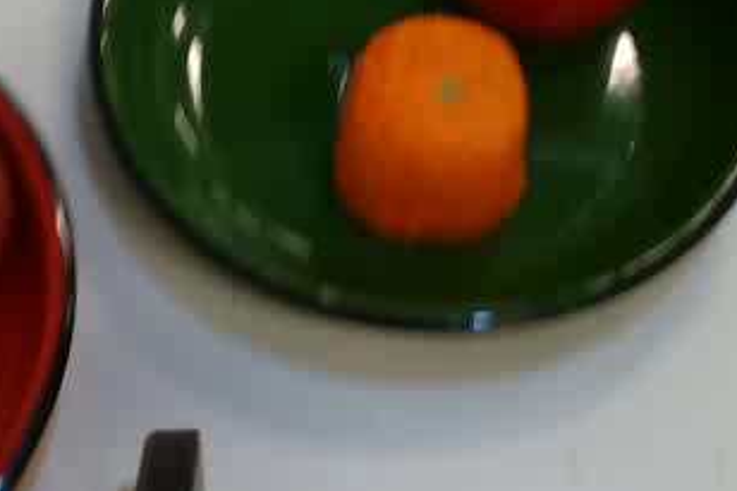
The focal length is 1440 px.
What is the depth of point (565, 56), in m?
0.506
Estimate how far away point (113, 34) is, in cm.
48.3
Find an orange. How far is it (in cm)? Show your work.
Pixel: (434, 111)
Endpoints: (431, 15), (431, 240)
Size in the image = 240 - 15 = 225 px
Physical size: about 7.1 cm
Depth = focal length * physical size / size in the image = 1440 * 7.1 / 225 = 45.4 cm
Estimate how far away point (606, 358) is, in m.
0.449
